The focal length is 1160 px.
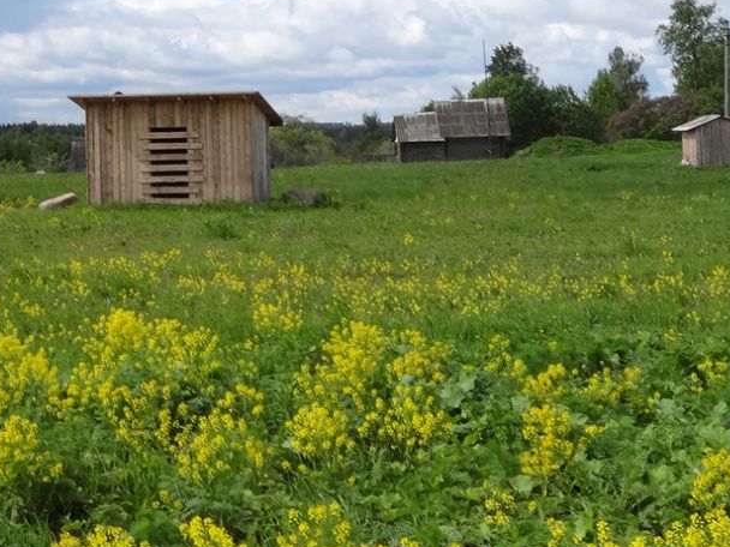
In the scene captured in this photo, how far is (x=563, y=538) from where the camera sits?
19.6 ft

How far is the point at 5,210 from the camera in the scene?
81.4ft

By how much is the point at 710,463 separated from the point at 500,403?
5.35 ft

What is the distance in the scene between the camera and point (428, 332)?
986cm

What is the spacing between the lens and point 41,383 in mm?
8167

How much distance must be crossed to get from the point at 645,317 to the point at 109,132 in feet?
60.6

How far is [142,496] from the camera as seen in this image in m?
6.90

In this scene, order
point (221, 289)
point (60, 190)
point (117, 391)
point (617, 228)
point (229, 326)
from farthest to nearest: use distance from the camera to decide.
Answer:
point (60, 190) → point (617, 228) → point (221, 289) → point (229, 326) → point (117, 391)

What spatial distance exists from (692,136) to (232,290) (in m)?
31.9

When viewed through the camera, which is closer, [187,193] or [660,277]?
[660,277]

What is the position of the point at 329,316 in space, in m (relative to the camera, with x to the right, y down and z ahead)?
(-0.33, 0.39, 10.65)

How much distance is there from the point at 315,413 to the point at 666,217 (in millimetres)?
14126

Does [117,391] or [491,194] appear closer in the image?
[117,391]

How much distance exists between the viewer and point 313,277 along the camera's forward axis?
44.6 feet

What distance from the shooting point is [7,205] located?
26.9 meters

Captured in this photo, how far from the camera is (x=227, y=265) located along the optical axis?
1474 centimetres

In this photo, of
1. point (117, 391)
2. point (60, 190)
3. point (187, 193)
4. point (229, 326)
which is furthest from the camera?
point (60, 190)

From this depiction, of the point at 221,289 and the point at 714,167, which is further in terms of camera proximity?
the point at 714,167

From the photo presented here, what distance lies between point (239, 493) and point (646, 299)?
6068mm

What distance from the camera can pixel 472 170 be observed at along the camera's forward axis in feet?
132

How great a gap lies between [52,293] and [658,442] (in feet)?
24.6

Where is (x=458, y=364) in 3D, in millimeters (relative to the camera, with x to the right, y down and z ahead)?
(690, 675, 8768)

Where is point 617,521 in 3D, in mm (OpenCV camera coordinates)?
(1354, 1332, 6389)
